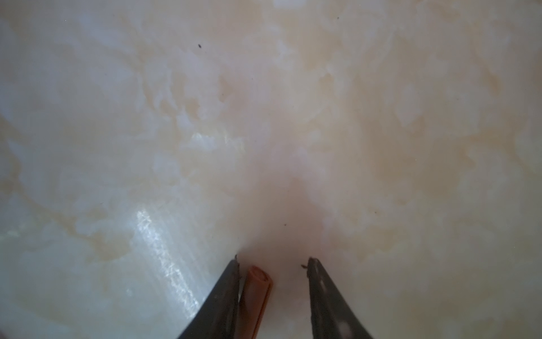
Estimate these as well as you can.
(1) The gripper needs to line up with the brown pen cap seen at [255, 293]; what side-to-side move does that take? I need it in centimetres. Number only. Positive means right.
Solution: -0.8
(2) What is the vertical displacement of the brown pen cap seen at [255, 293] from the gripper axis in the gripper frame? I need it in centimetres. Number only. Count down as positive.
Solution: +0.9
